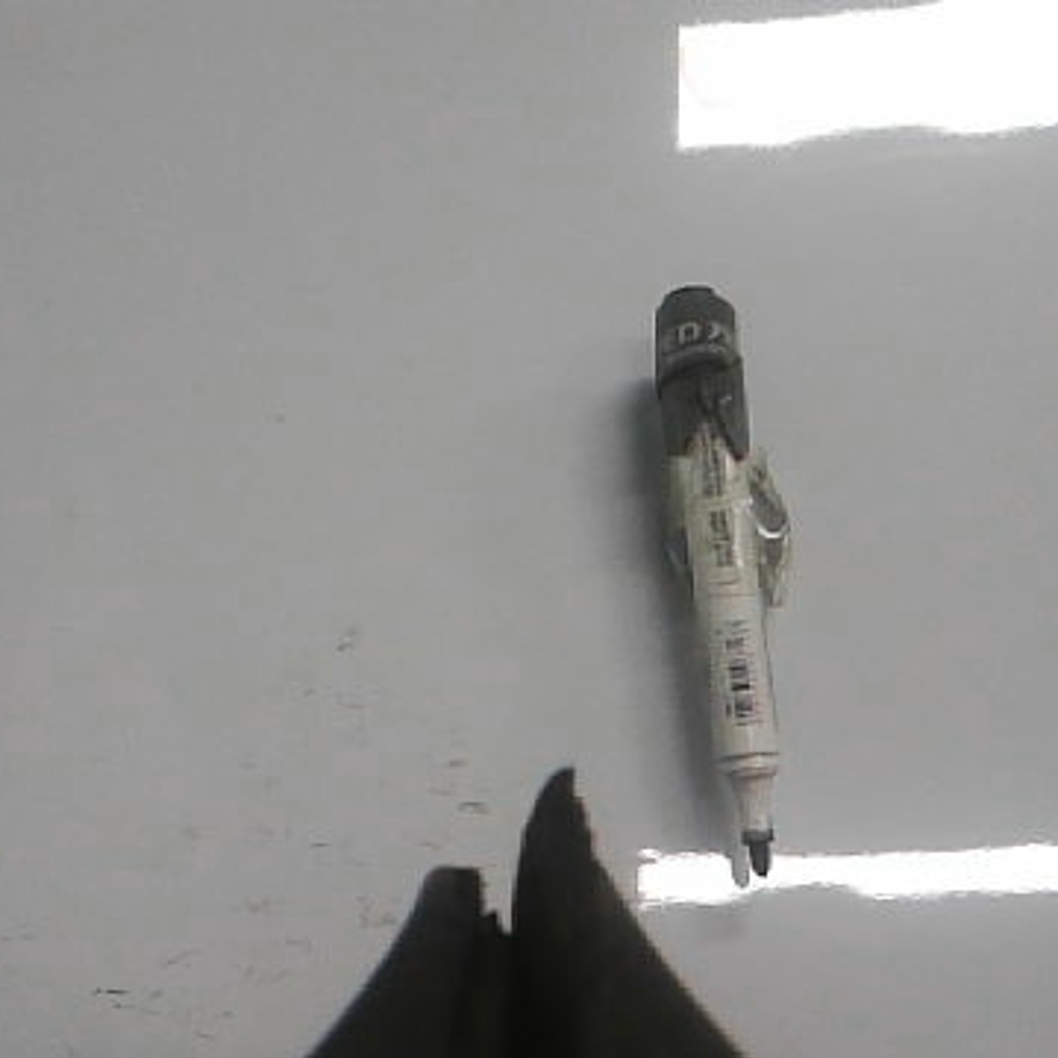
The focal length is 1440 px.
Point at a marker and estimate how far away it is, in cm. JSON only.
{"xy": [727, 536], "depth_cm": 33.0}
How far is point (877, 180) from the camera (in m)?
0.370
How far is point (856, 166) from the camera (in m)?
0.371
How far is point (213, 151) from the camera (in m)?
0.375
